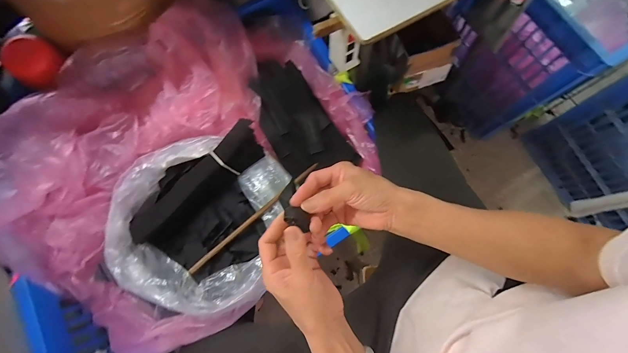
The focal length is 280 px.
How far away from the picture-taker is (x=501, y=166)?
102.3cm

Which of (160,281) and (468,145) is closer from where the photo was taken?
(160,281)

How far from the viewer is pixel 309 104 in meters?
0.67

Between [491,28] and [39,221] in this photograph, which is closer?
[39,221]

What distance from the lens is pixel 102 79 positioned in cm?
64.1

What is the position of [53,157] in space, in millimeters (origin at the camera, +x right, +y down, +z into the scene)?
(-539, -40, 574)

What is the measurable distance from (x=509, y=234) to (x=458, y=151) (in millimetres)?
850

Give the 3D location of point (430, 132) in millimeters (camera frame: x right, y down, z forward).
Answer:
(238, -91, 564)

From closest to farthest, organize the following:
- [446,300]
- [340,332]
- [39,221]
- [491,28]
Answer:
[340,332] < [446,300] < [39,221] < [491,28]

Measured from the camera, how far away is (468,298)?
33.9 centimetres

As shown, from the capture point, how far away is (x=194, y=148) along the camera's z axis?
2.092 feet

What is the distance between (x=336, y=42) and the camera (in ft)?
1.70

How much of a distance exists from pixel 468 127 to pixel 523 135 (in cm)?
18.8

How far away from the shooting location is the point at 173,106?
0.63 m

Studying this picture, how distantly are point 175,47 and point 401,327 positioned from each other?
707mm

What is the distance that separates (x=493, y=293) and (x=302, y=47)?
2.097 ft

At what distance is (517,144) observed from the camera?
3.361ft

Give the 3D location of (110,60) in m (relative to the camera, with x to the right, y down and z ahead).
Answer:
(-0.470, -0.267, 0.640)

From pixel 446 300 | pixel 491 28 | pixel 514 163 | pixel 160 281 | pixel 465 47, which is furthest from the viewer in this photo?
pixel 514 163

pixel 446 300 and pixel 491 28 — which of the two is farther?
pixel 491 28

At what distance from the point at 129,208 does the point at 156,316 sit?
0.22m

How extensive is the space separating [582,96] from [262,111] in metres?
1.32

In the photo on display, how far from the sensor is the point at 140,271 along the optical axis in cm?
54.4
